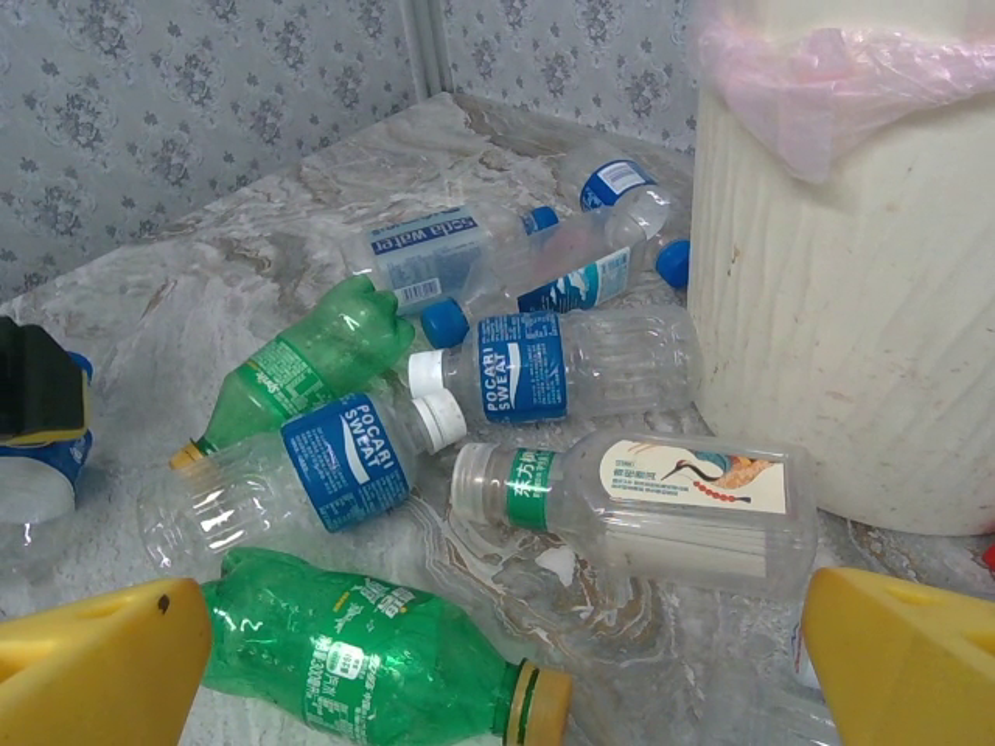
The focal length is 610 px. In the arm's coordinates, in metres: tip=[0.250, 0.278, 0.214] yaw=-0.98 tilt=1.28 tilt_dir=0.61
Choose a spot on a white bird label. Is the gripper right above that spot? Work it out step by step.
White bird label: at (653, 498)
Going straight down, the gripper lands: below the image
Offset right in the image ≈ 0.052 m
Offset up in the image ≈ 0.110 m
Image right, in the arm's axes = (cos(yaw), sin(yaw)) = (cos(-0.98), sin(-0.98)) = (0.557, -0.830)
Image up, in the arm's axes = (-sin(yaw), cos(yaw)) = (0.830, 0.557)
Move = offset right · image right + offset up · image up = 0.052 · (0.557, -0.830) + 0.110 · (0.830, 0.557) = (0.120, 0.018) m
New position = tip + move = (0.250, 0.278) + (0.120, 0.018) = (0.370, 0.296) m
Length of the move = √(0.120² + 0.018²) = 0.121 m
Lined up (within 0.02 m)? 0.121 ≥ 0.02, so no
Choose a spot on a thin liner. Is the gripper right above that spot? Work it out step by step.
Thin liner: at (840, 80)
Going straight down, the gripper lands: below the image
Offset right in the image ≈ 0.102 m
Offset up in the image ≈ 0.138 m
Image right, in the arm's axes = (cos(yaw), sin(yaw)) = (cos(-0.98), sin(-0.98)) = (0.557, -0.830)
Image up, in the arm's axes = (-sin(yaw), cos(yaw)) = (0.830, 0.557)
Move = offset right · image right + offset up · image up = 0.102 · (0.557, -0.830) + 0.138 · (0.830, 0.557) = (0.171, -0.008) m
New position = tip + move = (0.250, 0.278) + (0.171, -0.008) = (0.421, 0.270) m
Length of the move = √(0.171² + (-0.008)²) = 0.171 m
Lined up (within 0.02 m)? 0.171 ≥ 0.02, so no
